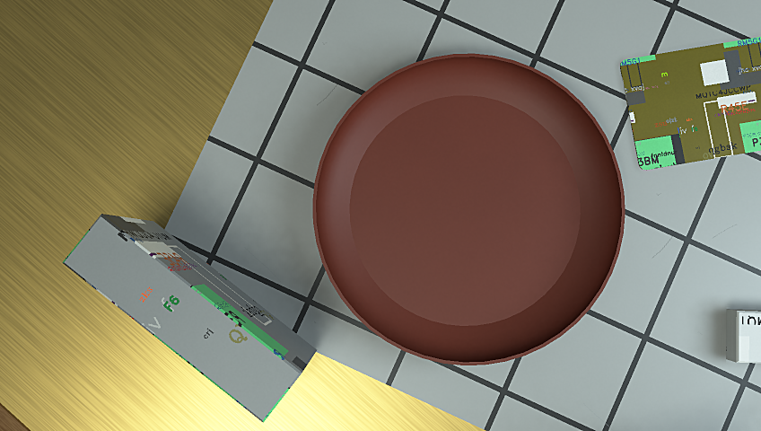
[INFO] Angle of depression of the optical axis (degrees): 87
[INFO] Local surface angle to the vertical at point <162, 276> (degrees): 90
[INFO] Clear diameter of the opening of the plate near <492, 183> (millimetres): 138
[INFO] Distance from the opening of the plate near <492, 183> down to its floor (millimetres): 14
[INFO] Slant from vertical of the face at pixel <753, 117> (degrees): 90
